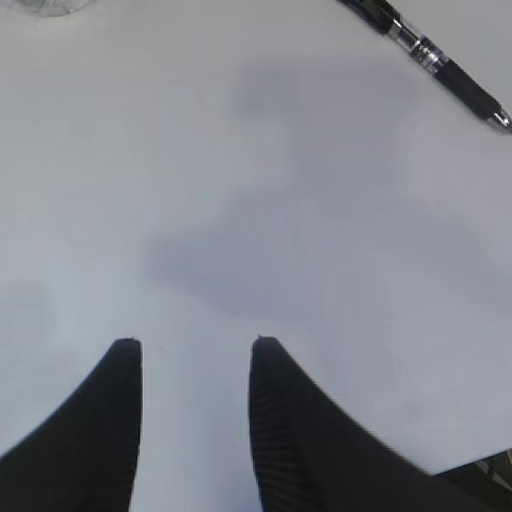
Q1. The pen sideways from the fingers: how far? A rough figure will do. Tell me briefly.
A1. About 5 in right, I think.

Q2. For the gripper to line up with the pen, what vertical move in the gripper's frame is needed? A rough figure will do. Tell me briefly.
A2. About 2 in up.

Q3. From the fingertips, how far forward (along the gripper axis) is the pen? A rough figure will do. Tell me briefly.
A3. 8 in from the fingertips.

